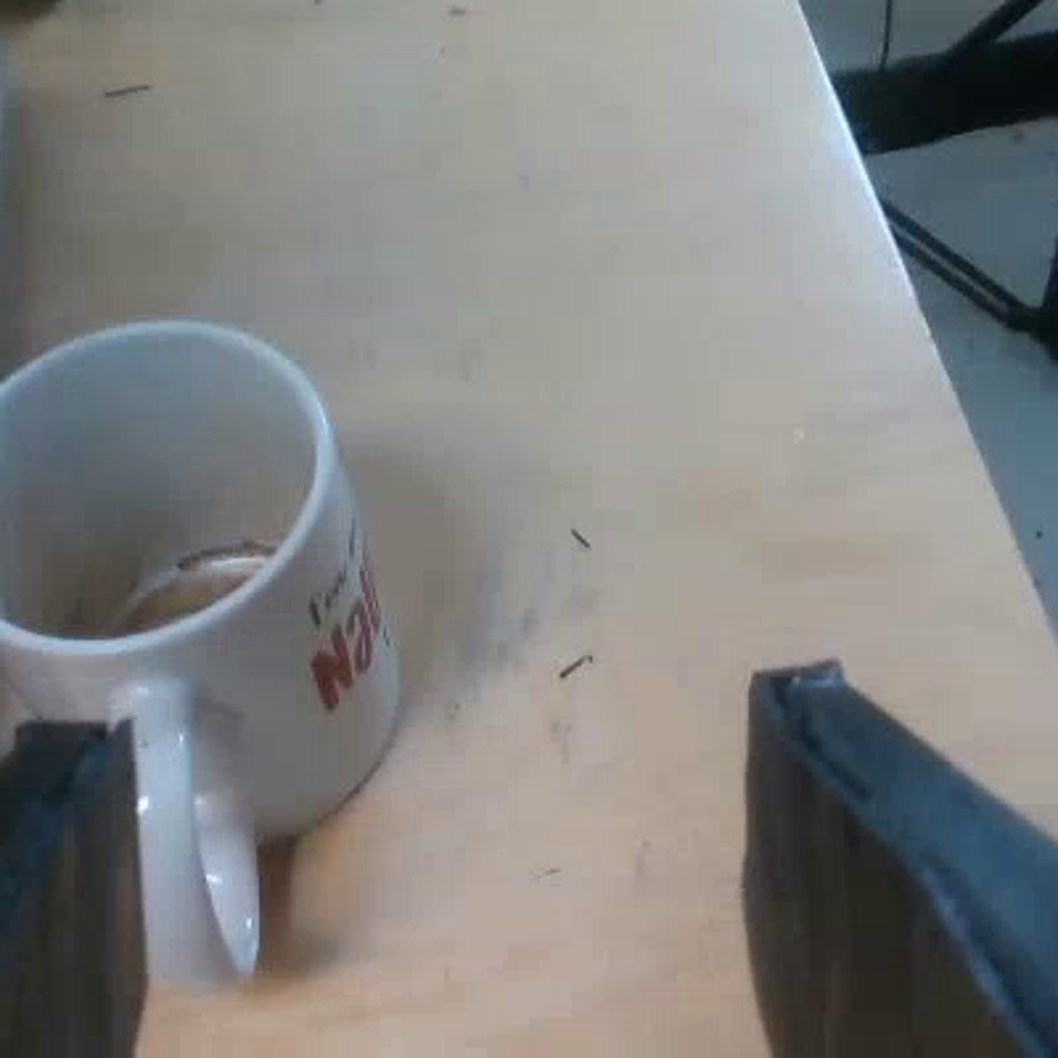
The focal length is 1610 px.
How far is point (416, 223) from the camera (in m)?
0.491
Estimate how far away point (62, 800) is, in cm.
10.3
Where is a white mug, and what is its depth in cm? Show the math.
Position in the image: (154, 443)
Edges: (55, 349), (308, 823)
Apparent size = √((308 − 55)² + (823 − 349)²) = 537 px
Actual size ≈ 12.0 cm
Distance = focal length × actual size ÷ apparent size = 1610 × 12.0 ÷ 537 = 36.0 cm
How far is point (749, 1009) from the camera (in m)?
0.333
